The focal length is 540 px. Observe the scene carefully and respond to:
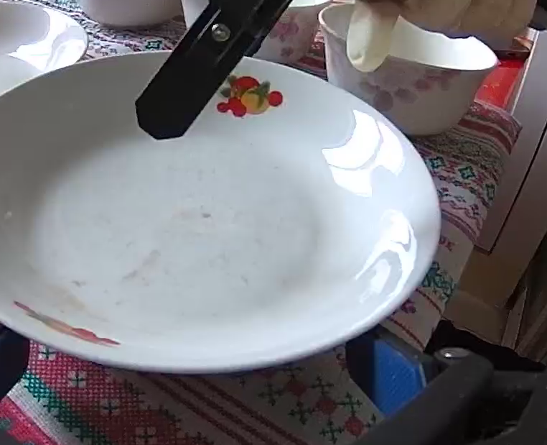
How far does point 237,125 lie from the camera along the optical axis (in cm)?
23.3

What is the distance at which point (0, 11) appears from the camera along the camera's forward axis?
1.047 feet

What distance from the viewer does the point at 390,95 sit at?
0.27 m

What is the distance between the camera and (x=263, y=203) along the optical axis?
0.666 ft

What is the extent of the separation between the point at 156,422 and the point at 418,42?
29.5 cm

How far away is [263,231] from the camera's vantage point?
0.19m

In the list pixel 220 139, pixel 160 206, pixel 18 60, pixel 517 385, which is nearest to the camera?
pixel 517 385

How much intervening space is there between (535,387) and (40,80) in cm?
20.2

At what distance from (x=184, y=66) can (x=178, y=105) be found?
0.01 metres

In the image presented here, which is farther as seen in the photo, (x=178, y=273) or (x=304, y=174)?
(x=304, y=174)

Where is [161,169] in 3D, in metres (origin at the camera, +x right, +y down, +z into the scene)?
(-0.045, -0.021, 0.211)

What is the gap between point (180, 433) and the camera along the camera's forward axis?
14.5 cm

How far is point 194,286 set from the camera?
6.81 inches

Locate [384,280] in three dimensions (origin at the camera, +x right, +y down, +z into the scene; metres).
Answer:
(0.034, 0.017, 0.160)

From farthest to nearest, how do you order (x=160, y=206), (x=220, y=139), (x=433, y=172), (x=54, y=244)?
1. (x=433, y=172)
2. (x=220, y=139)
3. (x=160, y=206)
4. (x=54, y=244)

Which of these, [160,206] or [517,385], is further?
[160,206]

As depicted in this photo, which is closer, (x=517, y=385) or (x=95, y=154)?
(x=517, y=385)

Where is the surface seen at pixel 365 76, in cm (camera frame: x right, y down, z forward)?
(5.0, -7.6, 27.4)

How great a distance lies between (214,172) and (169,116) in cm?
5.8

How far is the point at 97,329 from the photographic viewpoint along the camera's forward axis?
15.0 cm

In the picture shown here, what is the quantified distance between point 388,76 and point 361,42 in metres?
0.06

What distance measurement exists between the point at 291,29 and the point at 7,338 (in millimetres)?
263

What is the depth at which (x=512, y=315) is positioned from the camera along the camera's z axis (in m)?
0.96
